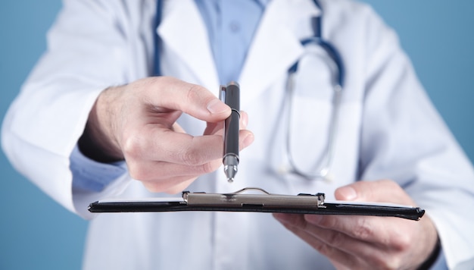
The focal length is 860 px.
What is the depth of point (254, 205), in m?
0.60
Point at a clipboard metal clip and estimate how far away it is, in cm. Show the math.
Pixel: (254, 199)
Edge pixels: (182, 198), (323, 201)
Apparent size = √((323 − 182)² + (201 − 198)²) = 141 px
Physical size ≈ 9.8 cm
Distance = focal length × physical size / apparent size = 860 × 9.8 / 141 = 59.8 cm
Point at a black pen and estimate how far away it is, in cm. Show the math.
Pixel: (231, 129)
Edge pixels: (230, 182), (232, 81)
Apparent size = √((232 − 230)² + (182 − 81)²) = 101 px
Physical size ≈ 7.2 cm
Distance = focal length × physical size / apparent size = 860 × 7.2 / 101 = 61.3 cm
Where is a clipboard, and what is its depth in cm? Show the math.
Pixel: (259, 205)
Edge pixels: (91, 203), (422, 210)
Apparent size = √((422 − 91)² + (210 − 203)²) = 331 px
Physical size ≈ 23.3 cm
Distance = focal length × physical size / apparent size = 860 × 23.3 / 331 = 60.5 cm
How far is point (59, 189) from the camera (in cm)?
80.7
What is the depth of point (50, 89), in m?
0.85
